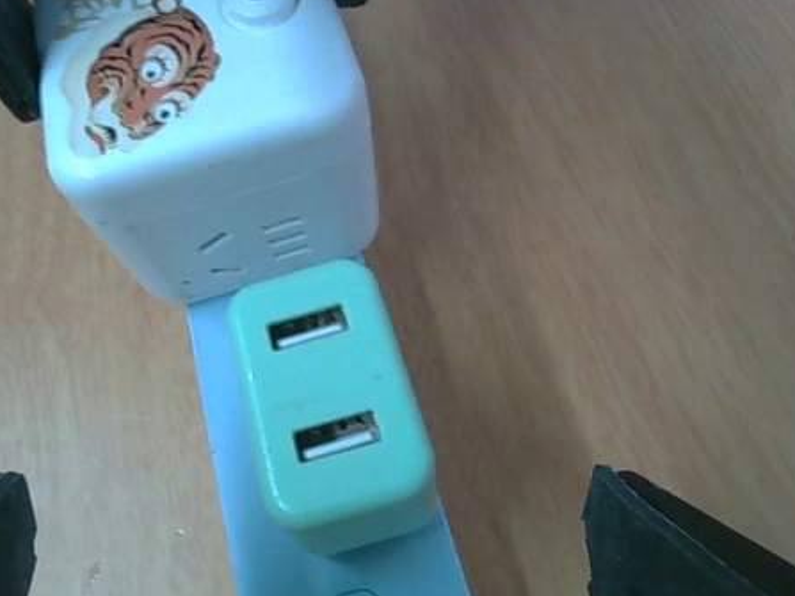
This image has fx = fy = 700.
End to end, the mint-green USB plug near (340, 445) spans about 4.4 centimeters.
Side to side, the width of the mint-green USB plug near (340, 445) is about 2.5 centimeters.
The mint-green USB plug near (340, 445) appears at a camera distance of 10.2 centimeters.
